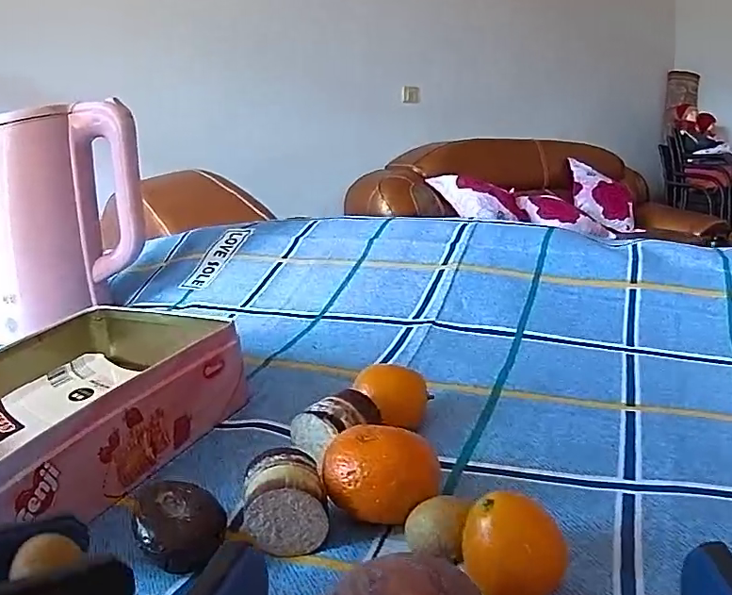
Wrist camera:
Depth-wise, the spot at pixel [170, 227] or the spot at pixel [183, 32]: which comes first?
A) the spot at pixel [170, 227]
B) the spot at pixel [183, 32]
A

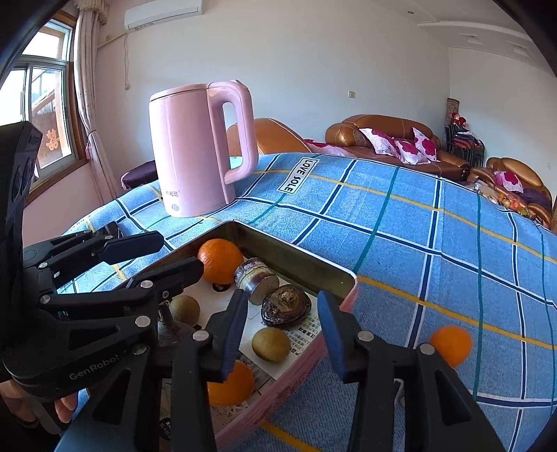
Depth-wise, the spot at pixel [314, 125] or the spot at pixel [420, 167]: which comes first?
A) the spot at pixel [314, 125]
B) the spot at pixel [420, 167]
B

